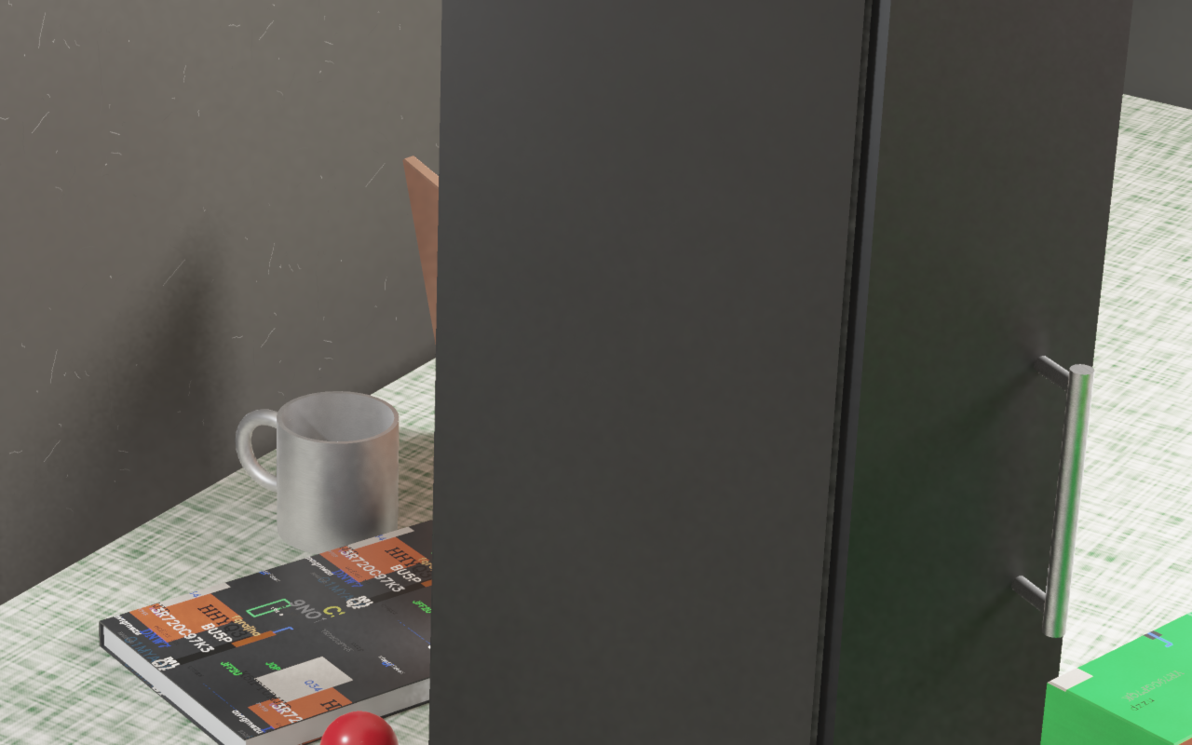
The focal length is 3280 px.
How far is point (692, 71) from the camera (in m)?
1.404
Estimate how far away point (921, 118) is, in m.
1.381
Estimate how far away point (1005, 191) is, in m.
1.418
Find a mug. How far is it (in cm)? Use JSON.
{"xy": [329, 467], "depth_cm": 198.7}
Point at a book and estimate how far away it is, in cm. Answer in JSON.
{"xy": [291, 643], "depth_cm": 187.8}
